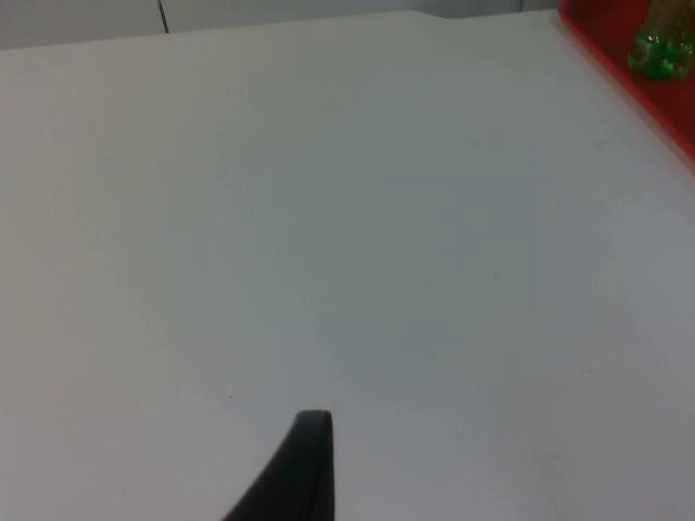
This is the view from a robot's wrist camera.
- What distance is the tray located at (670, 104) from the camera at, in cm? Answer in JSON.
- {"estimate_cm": 62.8}
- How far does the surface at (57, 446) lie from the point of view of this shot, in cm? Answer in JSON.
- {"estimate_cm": 42.2}
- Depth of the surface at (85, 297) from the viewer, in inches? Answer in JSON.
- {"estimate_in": 19.6}
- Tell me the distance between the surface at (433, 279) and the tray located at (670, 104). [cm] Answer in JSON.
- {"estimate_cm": 31.3}
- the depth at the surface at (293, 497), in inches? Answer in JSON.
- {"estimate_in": 3.4}
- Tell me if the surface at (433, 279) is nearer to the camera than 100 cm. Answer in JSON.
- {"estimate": true}
